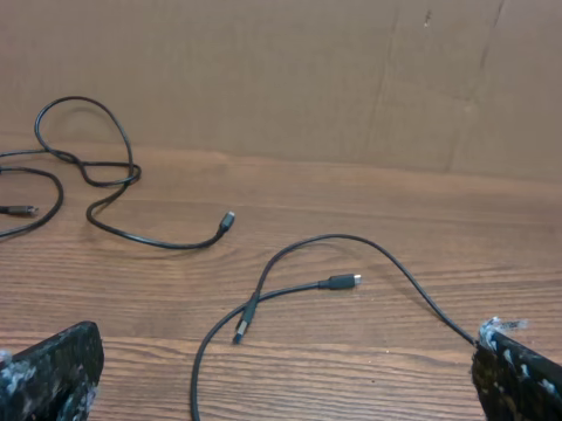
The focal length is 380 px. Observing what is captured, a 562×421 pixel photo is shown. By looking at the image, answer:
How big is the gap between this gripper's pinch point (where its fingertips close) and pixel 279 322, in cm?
23.2

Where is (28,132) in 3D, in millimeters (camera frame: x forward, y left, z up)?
(605, 395, 122)

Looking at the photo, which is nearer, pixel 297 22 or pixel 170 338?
pixel 170 338

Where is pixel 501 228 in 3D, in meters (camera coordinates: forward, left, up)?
(0.486, -0.289, -0.024)

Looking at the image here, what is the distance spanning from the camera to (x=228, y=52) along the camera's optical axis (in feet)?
1.79

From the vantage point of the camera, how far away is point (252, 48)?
0.54m

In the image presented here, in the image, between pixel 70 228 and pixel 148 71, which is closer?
pixel 70 228

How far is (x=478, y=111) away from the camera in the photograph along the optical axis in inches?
23.15

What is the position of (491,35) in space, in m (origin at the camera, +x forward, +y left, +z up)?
(0.532, -0.302, 0.251)

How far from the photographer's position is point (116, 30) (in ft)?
1.74

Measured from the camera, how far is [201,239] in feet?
1.35

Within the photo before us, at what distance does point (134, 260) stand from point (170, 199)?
0.12m

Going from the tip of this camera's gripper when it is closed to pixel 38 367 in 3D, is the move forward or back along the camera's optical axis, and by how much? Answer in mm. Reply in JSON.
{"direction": "back", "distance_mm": 22}

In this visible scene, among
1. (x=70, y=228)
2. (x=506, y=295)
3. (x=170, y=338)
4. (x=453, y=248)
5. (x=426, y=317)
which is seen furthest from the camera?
(x=453, y=248)

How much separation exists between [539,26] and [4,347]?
0.72 metres

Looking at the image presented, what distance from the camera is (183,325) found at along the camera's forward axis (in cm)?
30.8

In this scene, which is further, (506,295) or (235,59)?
(235,59)

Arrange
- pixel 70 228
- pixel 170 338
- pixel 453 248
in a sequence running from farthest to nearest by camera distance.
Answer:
1. pixel 453 248
2. pixel 70 228
3. pixel 170 338

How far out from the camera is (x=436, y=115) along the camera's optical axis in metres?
0.59

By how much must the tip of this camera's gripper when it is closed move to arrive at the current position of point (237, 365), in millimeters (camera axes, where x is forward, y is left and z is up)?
(185, 35, -80)

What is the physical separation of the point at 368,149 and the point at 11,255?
0.49 m

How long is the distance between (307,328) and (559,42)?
0.56 metres

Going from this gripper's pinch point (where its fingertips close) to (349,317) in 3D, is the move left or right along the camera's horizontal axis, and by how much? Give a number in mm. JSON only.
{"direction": "right", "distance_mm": 58}

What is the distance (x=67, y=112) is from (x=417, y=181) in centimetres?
54.9

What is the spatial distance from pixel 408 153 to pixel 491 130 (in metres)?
0.14

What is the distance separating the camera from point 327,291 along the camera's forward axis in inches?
13.99

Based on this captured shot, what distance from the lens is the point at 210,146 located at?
61.6 centimetres
